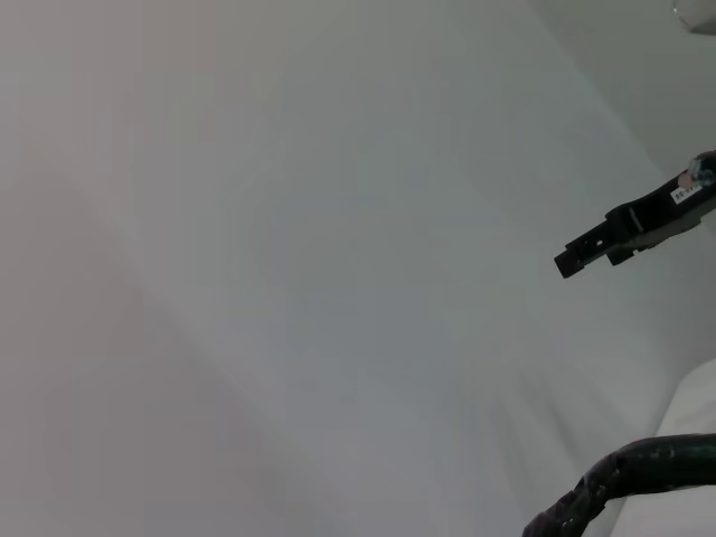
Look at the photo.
What distance is there between point (100, 433) and point (493, 140)? Give it in cm. -> Roughly 51.4 cm.
What's the camera depth reading for point (300, 201)? Give it in cm. -> Somewhere near 53.6 cm.
how far away is point (398, 344) from the camera in this shot
Give it in cm. -> 51.7 cm from the camera.
